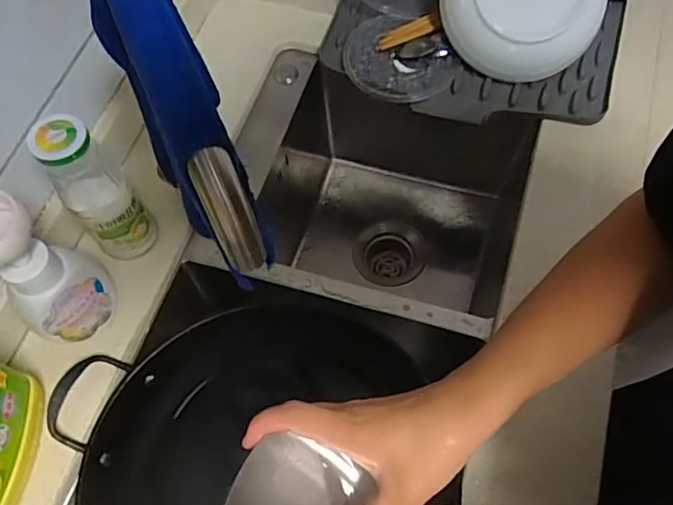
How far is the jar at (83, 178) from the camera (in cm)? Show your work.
Opposite edges: (39, 120), (144, 254)
Real size: about 16.2 cm
Size in pixels = sqrt((144 - 39)^2 + (254 - 120)^2) = 170 px
Focal length: about 540 px
Distance = focal length * real size / size in pixels = 540 * 16.2 / 170 = 51.5 cm
